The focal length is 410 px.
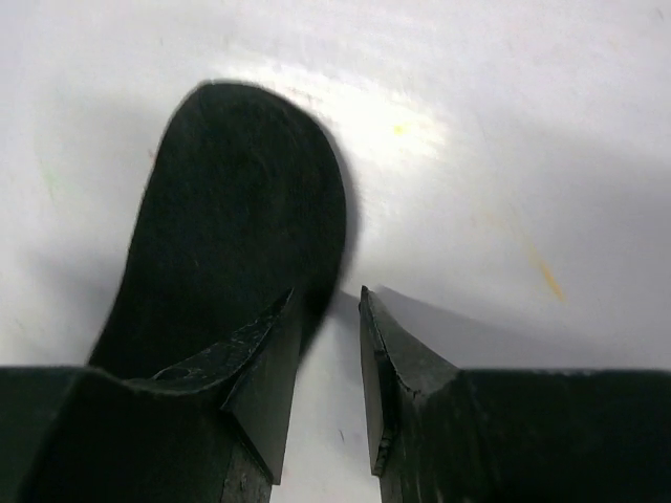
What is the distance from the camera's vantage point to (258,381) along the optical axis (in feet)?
0.26

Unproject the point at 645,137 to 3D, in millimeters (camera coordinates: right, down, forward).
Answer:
(86, -32, 116)

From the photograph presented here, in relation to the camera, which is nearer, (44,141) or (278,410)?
(278,410)

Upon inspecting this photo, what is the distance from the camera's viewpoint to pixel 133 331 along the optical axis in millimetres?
189

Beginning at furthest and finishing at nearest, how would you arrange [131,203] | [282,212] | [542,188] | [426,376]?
1. [131,203]
2. [282,212]
3. [542,188]
4. [426,376]

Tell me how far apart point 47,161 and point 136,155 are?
56mm

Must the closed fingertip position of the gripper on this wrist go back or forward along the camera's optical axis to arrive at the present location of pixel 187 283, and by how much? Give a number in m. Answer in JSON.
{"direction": "forward", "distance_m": 0.024}

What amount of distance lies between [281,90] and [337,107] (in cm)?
2.3

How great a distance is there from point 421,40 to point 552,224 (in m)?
0.07

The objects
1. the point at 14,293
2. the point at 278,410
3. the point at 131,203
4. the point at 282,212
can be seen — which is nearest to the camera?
the point at 278,410

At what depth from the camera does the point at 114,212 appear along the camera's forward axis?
186mm

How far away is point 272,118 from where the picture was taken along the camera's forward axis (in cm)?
14.8

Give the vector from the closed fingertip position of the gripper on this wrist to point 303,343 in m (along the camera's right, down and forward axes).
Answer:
(-0.011, 0.019, 0.015)

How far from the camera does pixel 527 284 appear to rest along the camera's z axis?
0.435ft

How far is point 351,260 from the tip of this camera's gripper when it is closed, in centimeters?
1.7

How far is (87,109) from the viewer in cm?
18.2

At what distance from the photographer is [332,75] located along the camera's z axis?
0.469ft

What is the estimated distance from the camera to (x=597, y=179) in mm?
121

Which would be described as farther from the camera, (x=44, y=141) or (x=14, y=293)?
(x=14, y=293)

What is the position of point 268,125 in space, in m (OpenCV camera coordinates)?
(-0.027, -0.045, 0.148)

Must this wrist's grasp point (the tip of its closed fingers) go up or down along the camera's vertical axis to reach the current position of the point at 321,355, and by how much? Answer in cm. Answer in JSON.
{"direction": "down", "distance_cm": 2.3}

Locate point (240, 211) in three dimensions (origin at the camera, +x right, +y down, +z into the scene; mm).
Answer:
(-40, -15, 158)

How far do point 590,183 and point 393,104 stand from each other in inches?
2.59

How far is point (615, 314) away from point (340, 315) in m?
0.09

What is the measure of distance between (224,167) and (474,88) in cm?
9.3

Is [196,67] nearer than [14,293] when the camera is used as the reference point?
Yes

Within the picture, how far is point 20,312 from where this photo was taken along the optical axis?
0.22m
